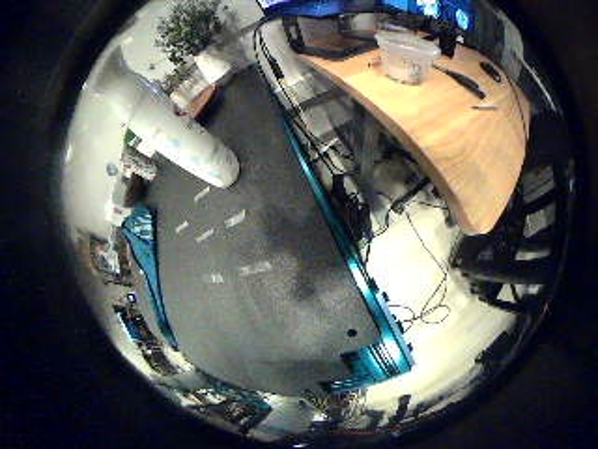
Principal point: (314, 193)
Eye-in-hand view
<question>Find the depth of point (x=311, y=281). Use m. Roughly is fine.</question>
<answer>0.12m.</answer>
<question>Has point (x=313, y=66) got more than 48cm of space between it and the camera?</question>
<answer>No.</answer>
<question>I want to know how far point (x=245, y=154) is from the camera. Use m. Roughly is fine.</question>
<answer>0.19m.</answer>
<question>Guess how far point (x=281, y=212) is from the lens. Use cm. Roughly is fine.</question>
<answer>15cm.</answer>
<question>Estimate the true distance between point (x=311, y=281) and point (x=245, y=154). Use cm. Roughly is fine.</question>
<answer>19cm.</answer>
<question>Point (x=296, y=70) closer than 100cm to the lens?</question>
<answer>Yes.</answer>
